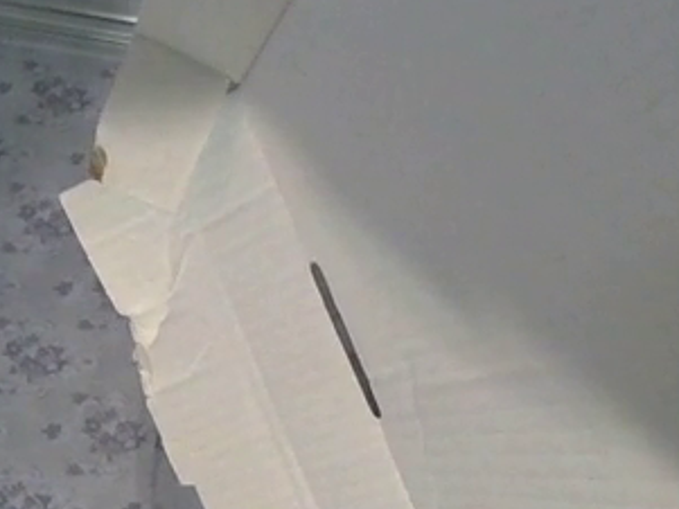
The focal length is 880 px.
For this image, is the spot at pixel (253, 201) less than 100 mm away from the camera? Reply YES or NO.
NO.
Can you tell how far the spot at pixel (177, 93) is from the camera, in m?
0.199
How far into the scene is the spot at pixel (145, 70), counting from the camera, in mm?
194
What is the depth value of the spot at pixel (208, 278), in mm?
216
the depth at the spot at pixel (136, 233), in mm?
210
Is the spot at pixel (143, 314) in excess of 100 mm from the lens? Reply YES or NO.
YES.
